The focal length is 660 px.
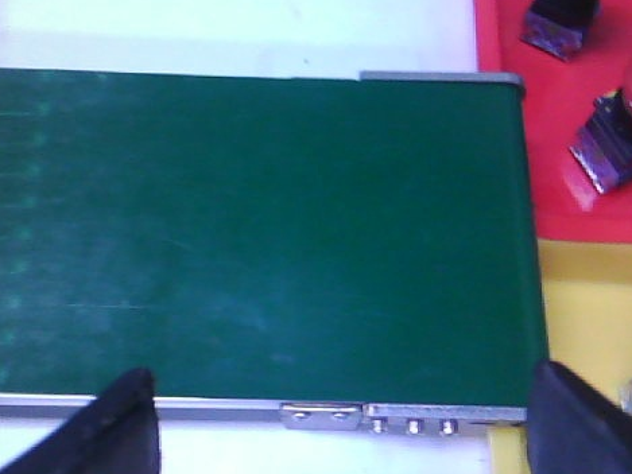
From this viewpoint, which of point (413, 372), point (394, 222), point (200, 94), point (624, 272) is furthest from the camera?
point (624, 272)

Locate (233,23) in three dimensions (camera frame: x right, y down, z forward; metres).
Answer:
(-0.050, -0.130, 0.407)

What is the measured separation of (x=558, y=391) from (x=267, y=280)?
0.19 metres

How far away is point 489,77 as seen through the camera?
31.0 cm

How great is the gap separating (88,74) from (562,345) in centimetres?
26.5

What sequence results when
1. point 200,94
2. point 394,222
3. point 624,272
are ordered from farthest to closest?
point 624,272 > point 200,94 > point 394,222

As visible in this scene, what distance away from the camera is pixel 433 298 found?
27.5 centimetres

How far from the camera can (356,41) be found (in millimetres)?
404

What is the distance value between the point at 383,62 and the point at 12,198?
22.0 centimetres

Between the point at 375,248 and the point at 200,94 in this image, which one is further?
the point at 200,94

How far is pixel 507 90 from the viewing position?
309mm

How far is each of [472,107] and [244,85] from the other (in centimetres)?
10.6

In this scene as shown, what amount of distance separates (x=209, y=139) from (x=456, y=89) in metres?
0.12

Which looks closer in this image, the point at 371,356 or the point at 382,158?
the point at 371,356

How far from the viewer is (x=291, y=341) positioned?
26.9 cm

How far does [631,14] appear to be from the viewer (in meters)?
0.41

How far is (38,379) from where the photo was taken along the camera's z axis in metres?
0.26

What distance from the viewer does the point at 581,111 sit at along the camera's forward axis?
15.14 inches

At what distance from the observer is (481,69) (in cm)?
36.0

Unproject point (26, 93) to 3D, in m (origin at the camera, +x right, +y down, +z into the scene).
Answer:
(-0.130, -0.065, 0.306)

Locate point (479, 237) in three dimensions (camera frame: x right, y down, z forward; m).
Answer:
(0.071, 0.000, 0.285)

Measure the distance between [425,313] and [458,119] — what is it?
9.4cm

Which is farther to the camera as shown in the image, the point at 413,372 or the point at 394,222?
the point at 394,222
